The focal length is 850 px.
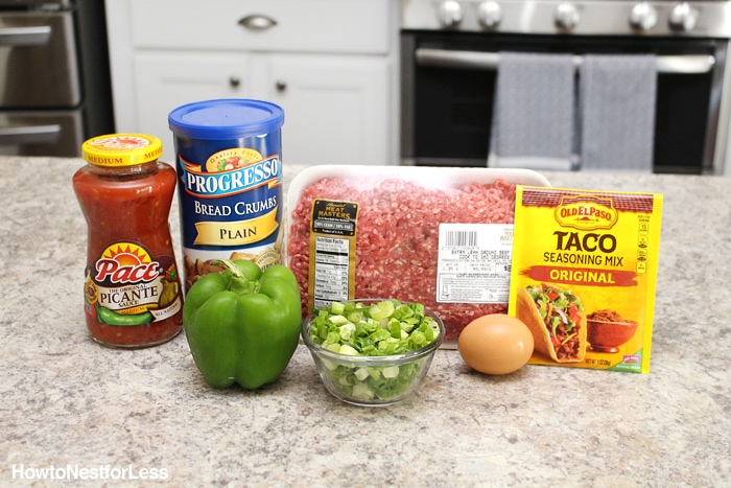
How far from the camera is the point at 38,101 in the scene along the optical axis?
273cm

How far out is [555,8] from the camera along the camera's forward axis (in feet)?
8.09

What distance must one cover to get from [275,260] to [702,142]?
1.89 m

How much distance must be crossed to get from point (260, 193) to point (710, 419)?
557 millimetres

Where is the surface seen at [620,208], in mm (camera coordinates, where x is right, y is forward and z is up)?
(298, 989, 41)

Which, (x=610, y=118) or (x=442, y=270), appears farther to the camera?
(x=610, y=118)

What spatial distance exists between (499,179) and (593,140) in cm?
152

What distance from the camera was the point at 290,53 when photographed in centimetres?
266

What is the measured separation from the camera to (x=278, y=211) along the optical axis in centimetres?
104

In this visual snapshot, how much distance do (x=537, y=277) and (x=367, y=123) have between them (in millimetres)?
1739

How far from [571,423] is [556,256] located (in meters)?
0.21

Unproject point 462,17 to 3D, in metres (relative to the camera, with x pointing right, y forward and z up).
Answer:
(0.29, 2.50, 0.67)

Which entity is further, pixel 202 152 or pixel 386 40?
pixel 386 40

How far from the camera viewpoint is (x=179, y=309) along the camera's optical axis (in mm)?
1047

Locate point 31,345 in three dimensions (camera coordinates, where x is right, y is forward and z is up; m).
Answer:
(-0.41, 1.04, -0.12)

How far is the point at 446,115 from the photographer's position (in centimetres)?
259

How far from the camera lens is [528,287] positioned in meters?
1.01

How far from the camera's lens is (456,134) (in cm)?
261

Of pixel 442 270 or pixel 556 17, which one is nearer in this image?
pixel 442 270

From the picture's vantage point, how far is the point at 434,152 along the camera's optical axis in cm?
263

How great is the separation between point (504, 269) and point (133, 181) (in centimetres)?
45
